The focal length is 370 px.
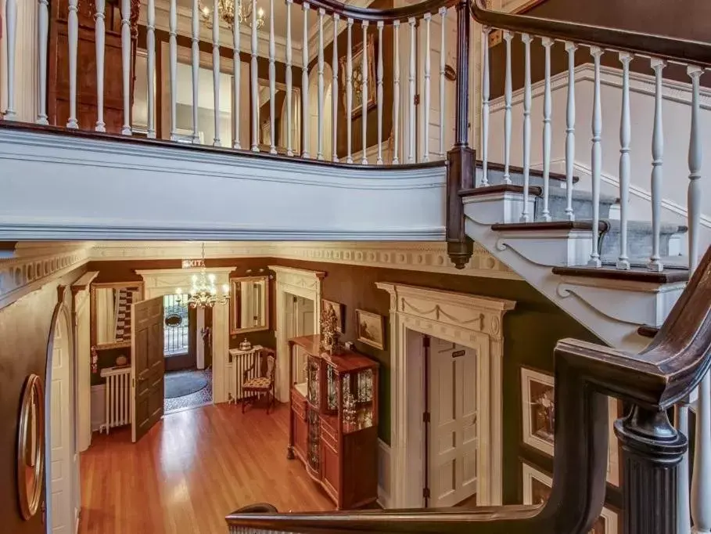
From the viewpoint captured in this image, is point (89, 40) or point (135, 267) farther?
point (135, 267)

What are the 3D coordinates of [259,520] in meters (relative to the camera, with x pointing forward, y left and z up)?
(1.25, 0.32, -0.85)

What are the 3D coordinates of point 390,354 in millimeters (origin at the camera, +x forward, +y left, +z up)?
(3686, -349, -865)

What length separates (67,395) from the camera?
10.8 feet

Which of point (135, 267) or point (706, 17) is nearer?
point (706, 17)

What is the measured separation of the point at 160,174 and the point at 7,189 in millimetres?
437

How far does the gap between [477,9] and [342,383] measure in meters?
3.16

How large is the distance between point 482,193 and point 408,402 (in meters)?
2.49

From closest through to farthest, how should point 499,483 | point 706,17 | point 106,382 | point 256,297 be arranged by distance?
point 706,17 → point 499,483 → point 106,382 → point 256,297

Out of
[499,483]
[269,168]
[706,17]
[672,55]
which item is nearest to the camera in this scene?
[672,55]

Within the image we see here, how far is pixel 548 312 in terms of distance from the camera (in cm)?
236

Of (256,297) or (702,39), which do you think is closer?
(702,39)

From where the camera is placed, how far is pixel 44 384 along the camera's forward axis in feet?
8.29

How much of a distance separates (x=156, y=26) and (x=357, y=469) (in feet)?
18.4

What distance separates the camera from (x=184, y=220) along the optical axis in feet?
4.67

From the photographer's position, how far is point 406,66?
137 inches

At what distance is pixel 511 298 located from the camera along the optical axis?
8.39ft

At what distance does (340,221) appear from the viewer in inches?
68.9

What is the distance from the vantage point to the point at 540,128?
2.79m

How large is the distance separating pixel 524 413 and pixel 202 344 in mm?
7564

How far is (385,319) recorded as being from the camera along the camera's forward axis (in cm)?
375

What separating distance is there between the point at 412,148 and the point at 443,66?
0.43 m

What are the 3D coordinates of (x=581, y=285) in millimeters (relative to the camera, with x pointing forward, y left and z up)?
(1281, -779, -63)
